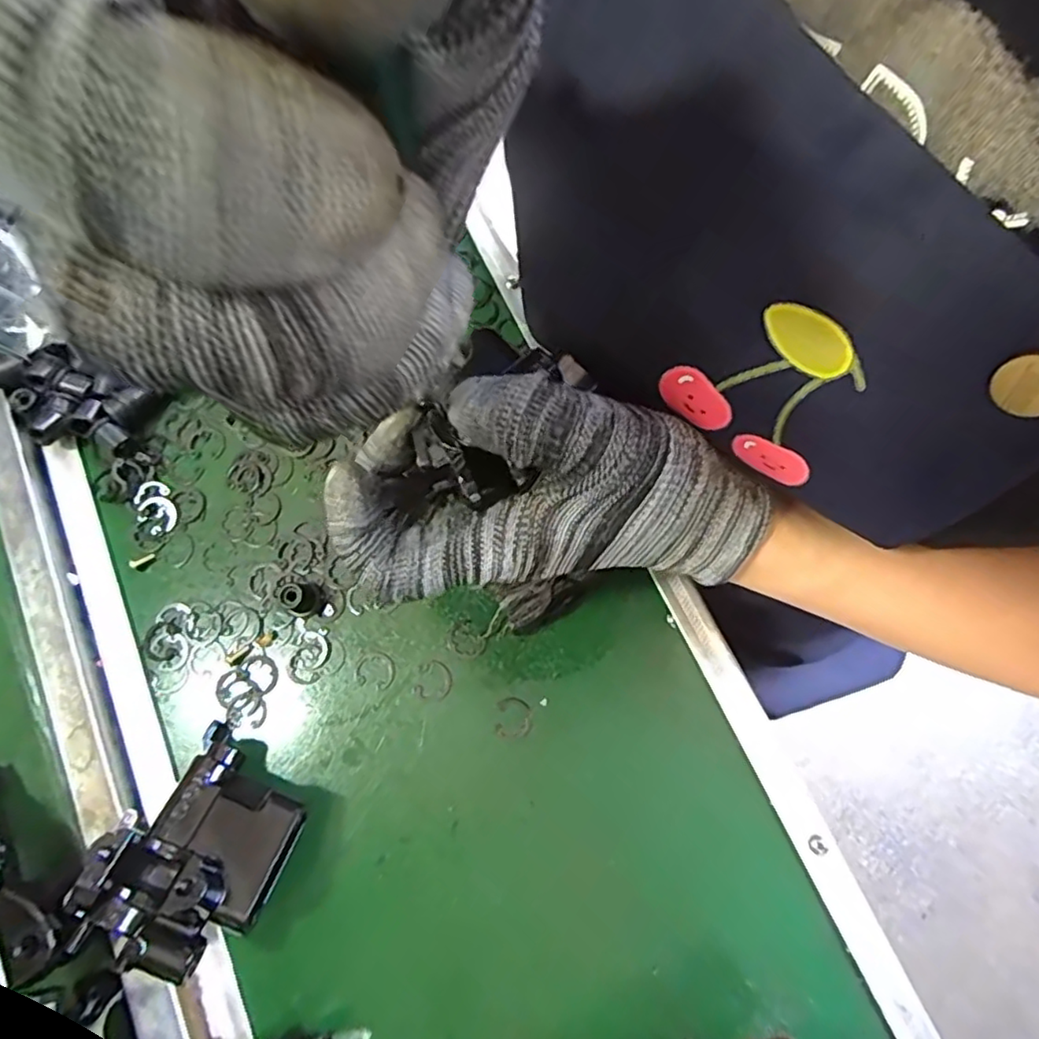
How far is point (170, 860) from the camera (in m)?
0.221
